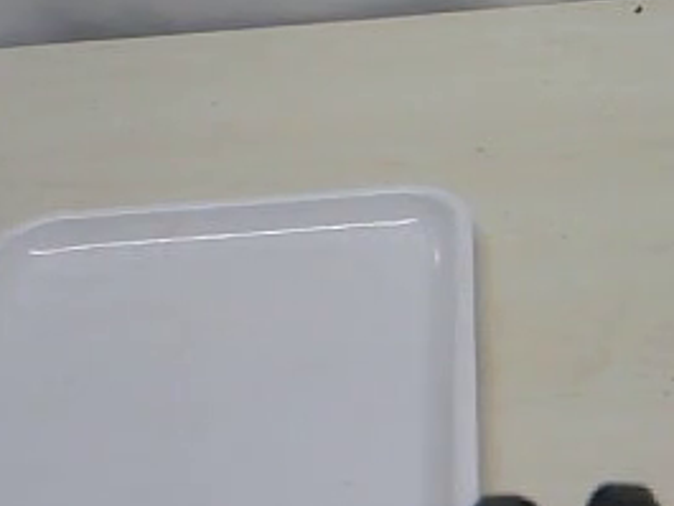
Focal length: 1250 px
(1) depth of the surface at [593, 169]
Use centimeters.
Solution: 56.0
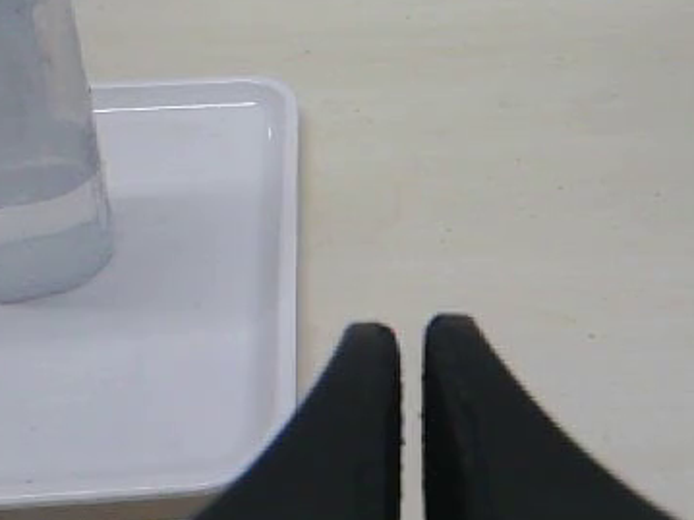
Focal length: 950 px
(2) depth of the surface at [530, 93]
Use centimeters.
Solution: 51.0
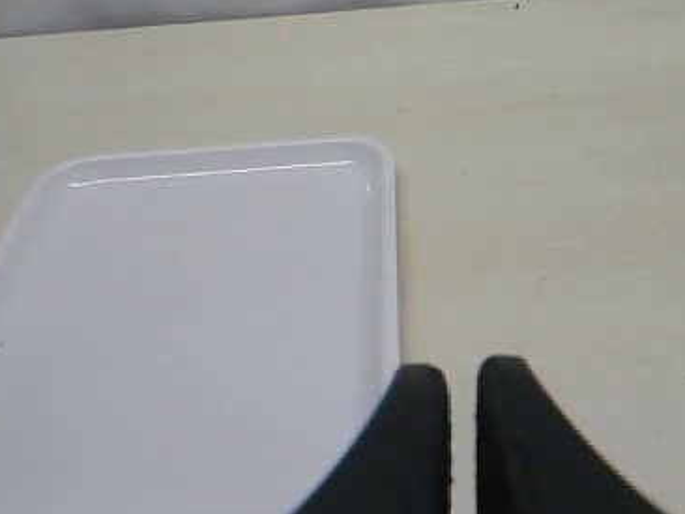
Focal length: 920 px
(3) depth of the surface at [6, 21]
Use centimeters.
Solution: 75.6
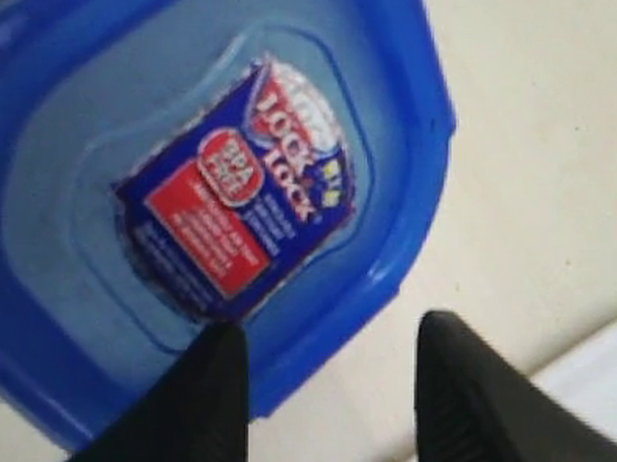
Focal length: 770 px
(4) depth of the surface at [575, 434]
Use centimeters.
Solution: 8.1
